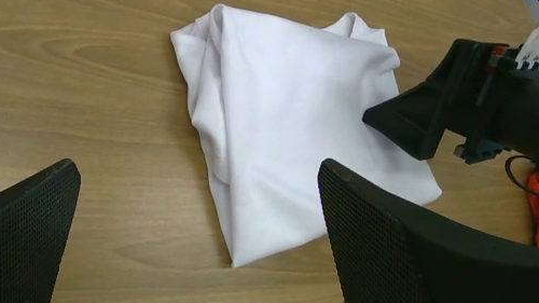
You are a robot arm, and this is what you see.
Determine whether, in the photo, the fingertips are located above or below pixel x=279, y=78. below
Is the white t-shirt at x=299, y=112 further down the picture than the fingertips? no
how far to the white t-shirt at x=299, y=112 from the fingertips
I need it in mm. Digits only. 239
